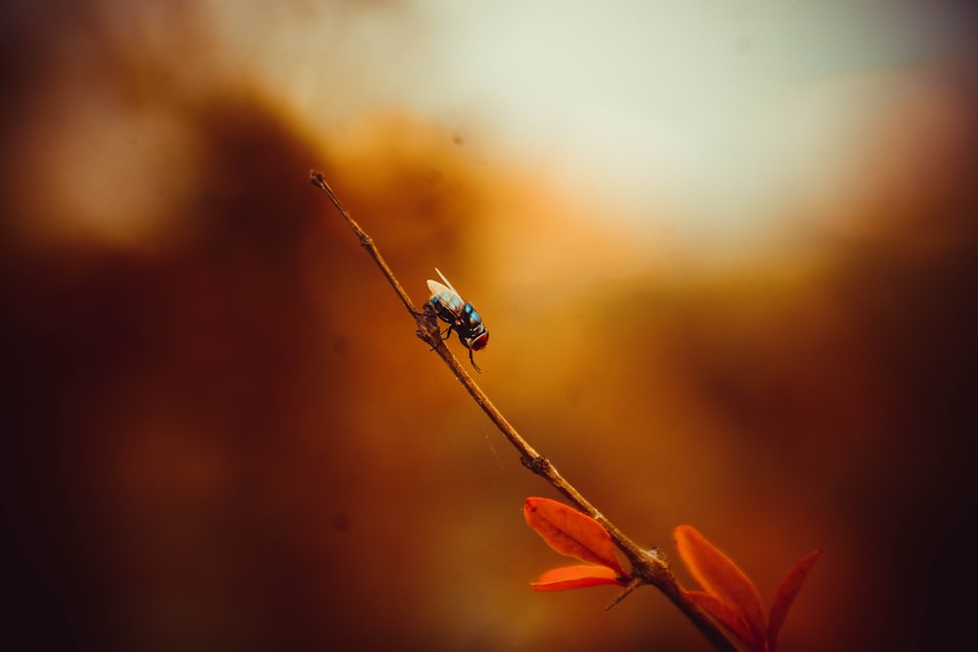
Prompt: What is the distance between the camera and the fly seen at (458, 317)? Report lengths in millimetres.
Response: 62 millimetres

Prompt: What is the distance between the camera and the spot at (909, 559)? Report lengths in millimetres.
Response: 68 millimetres

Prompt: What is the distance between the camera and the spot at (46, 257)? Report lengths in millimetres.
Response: 75 millimetres

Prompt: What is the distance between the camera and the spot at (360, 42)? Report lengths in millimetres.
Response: 79 millimetres

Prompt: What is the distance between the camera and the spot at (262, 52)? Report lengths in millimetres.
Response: 78 millimetres

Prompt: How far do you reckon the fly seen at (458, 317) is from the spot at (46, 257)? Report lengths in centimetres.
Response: 5.5 centimetres

